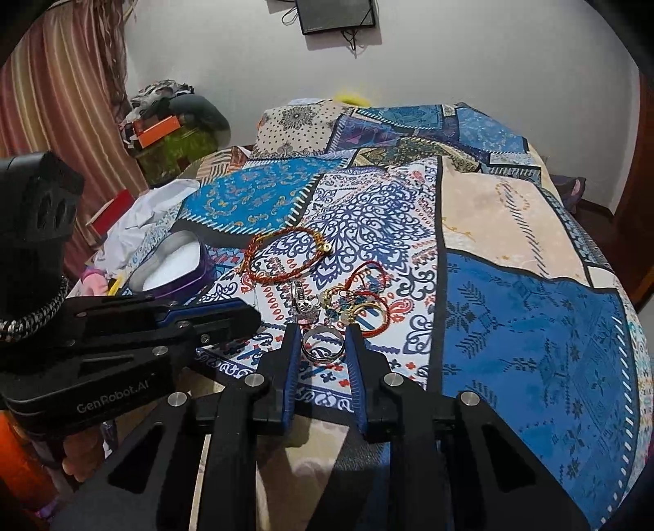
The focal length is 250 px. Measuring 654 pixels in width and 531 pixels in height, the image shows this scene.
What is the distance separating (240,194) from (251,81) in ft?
4.655

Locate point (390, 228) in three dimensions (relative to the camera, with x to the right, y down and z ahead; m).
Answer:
(0.057, -0.033, 0.194)

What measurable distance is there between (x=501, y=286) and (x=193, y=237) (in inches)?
11.96

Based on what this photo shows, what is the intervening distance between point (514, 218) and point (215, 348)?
303mm

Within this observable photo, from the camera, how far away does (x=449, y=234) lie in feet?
0.617

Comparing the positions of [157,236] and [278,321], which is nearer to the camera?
[278,321]

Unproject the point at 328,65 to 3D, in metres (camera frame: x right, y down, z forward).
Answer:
(0.054, -1.150, 1.070)

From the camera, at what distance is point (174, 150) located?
4.149 ft

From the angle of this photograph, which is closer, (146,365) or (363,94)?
(146,365)

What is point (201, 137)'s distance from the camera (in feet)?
4.759

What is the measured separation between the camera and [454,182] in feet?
0.795

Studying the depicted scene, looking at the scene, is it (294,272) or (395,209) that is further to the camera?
(395,209)

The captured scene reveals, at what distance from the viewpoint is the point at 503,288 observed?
0.138 m

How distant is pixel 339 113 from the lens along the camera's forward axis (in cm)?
59.7

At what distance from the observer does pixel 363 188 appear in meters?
0.259

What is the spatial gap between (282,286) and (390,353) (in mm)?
87

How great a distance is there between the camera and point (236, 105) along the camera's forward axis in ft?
4.539
